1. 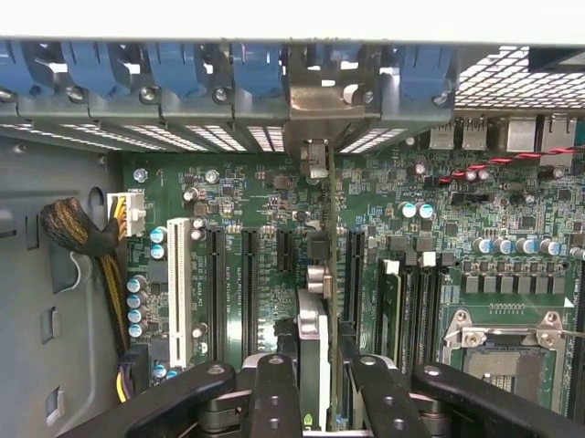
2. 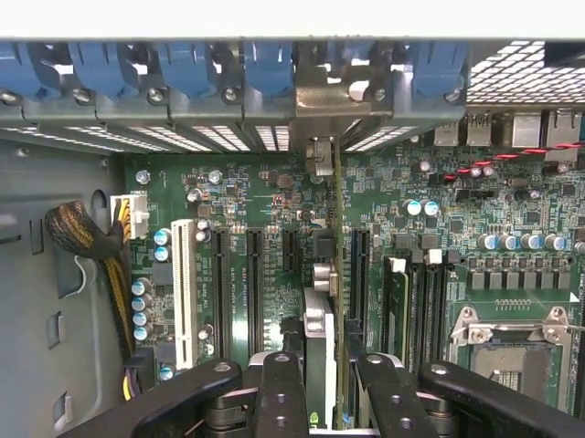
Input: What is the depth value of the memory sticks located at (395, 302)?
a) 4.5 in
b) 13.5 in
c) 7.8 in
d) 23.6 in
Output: c)
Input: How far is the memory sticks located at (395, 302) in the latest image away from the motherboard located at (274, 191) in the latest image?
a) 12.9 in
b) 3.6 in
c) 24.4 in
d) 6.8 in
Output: b)
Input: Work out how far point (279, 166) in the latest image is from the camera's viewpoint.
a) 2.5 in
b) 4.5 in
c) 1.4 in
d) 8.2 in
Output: d)
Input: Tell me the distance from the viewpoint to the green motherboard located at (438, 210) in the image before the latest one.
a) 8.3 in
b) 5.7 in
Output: a)
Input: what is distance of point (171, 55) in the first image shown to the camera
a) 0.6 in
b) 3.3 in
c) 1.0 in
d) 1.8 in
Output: b)
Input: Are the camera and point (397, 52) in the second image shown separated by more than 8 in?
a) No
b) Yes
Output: a)
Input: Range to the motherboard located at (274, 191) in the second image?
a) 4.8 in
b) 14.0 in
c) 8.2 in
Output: c)
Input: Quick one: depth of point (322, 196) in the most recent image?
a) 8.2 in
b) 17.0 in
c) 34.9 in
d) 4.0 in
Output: a)
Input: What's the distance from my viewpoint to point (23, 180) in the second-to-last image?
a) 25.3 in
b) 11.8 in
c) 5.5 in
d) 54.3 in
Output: c)
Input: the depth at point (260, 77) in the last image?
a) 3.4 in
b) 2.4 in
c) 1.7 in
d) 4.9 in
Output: a)
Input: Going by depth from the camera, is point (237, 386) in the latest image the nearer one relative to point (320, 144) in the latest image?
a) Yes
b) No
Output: a)
